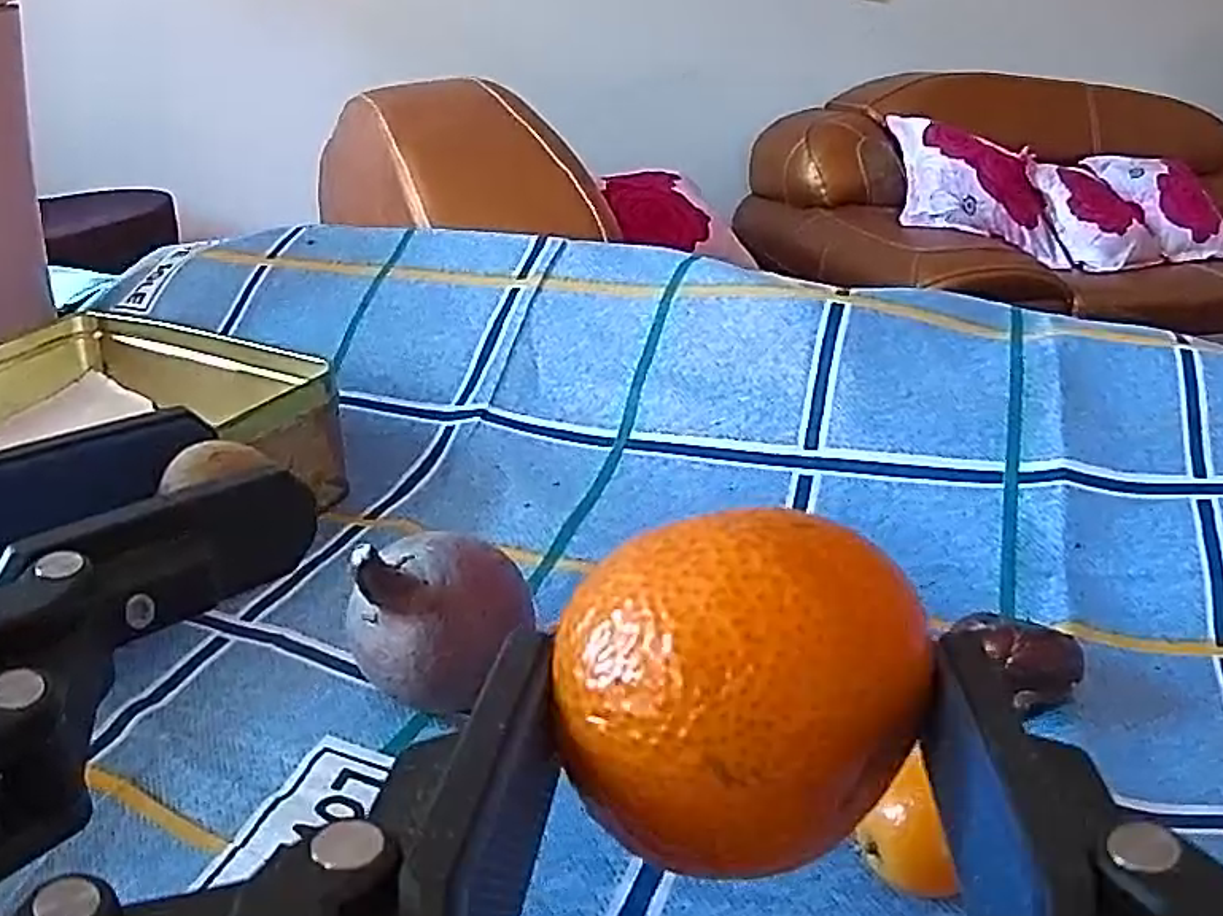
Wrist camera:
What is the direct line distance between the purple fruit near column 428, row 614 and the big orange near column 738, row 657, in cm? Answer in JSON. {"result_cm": 15.8}
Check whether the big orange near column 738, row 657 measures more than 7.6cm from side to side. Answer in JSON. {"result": false}
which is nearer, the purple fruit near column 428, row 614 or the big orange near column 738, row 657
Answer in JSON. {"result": "big orange"}
